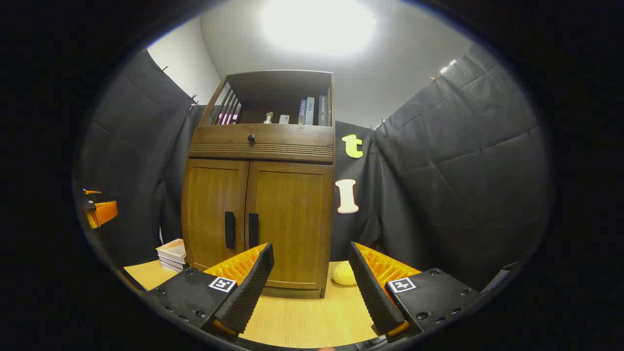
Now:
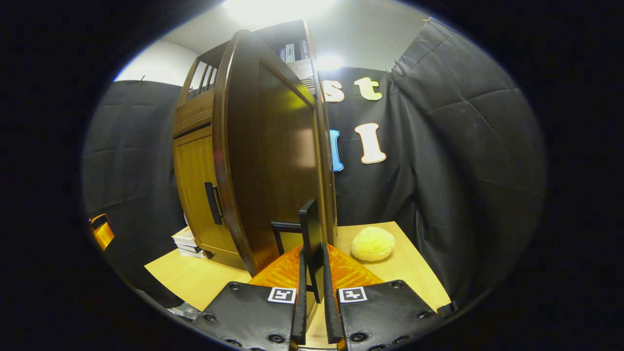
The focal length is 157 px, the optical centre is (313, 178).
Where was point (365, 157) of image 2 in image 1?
[341, 207]
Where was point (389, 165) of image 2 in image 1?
[360, 216]
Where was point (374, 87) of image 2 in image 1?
[358, 145]
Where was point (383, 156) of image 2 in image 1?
[356, 208]
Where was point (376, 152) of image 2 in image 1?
[350, 204]
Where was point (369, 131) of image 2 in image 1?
[347, 186]
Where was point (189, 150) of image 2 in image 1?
[207, 175]
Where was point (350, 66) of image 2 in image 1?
[341, 121]
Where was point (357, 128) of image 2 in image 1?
[337, 183]
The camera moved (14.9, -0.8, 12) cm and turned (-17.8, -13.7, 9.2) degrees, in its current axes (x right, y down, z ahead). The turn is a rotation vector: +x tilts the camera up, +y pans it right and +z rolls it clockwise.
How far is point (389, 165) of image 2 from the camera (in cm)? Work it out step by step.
In image 1: (360, 216)
Lens distortion: too large to triangulate
Estimated depth: about 99.3 cm
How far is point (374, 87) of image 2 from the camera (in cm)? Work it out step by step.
In image 1: (358, 145)
Lens distortion: too large to triangulate
Estimated depth: about 96.4 cm
